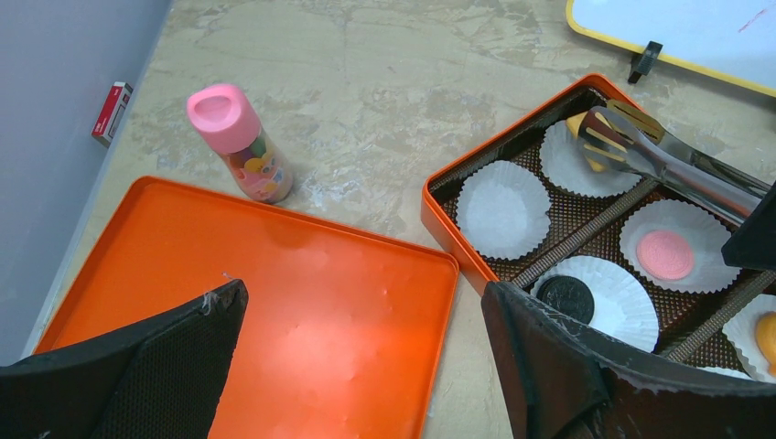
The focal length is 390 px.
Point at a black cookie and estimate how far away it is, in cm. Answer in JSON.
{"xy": [564, 293], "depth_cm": 31.0}
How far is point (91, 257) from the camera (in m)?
0.354
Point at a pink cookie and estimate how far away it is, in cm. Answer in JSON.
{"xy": [663, 251], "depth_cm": 33.2}
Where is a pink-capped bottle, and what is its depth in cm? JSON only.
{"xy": [219, 110], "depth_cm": 26.7}
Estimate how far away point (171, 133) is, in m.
0.411
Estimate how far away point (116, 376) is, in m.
0.078
